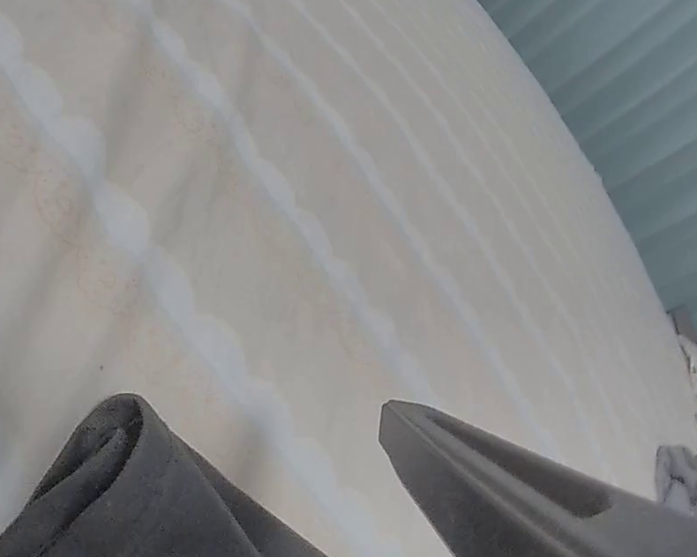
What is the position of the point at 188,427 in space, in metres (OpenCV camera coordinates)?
(-0.047, 0.048, 0.136)

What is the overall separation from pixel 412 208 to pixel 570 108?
4.494 feet

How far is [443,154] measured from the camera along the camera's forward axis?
14.43 inches

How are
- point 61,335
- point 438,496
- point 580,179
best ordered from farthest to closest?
point 580,179
point 61,335
point 438,496

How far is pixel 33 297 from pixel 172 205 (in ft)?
0.208

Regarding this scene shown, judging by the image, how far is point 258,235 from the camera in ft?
0.607

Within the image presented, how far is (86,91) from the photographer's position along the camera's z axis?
5.51 inches

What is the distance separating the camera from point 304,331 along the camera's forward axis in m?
0.188

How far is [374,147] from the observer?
286 mm

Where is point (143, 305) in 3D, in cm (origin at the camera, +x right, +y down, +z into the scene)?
(-6.4, 1.0, 13.7)

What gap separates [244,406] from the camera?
0.509 ft

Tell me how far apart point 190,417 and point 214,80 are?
150mm

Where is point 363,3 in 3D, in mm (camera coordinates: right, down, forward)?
(29, -256, 398)

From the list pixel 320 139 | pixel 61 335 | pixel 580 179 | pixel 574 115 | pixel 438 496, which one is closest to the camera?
pixel 438 496

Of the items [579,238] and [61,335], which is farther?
[579,238]

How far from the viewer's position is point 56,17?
138 millimetres

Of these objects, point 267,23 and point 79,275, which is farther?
point 267,23

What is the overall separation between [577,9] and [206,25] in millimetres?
1432

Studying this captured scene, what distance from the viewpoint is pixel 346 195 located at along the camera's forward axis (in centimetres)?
24.3

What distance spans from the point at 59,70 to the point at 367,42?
0.278 meters

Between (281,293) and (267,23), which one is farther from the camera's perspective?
(267,23)

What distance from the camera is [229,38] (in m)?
0.218

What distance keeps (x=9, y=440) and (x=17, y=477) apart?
0.39 inches
